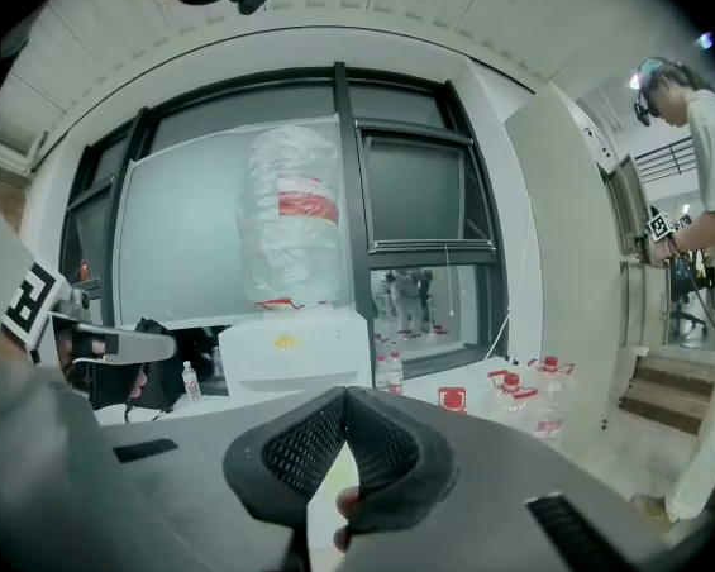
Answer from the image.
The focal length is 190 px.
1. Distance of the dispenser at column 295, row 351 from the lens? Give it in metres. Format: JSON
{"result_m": 0.34}
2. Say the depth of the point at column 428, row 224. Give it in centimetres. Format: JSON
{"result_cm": 118}
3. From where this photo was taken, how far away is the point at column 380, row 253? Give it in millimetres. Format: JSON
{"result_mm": 981}
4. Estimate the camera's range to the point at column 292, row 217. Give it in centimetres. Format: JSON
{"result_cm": 38}
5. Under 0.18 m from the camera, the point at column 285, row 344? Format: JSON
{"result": false}
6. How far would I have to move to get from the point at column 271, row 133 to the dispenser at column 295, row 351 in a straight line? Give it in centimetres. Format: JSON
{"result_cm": 51}
